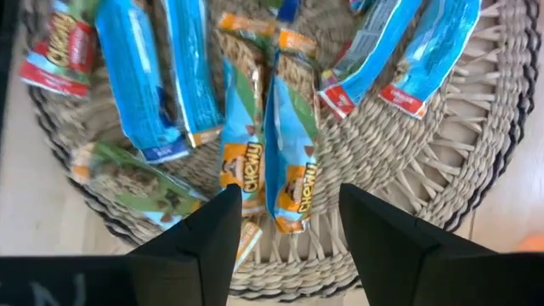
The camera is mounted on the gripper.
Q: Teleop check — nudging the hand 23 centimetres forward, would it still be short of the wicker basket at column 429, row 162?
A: no
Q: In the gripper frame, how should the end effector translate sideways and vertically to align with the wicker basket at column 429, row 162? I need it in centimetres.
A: 10.6 right; 2.3 down
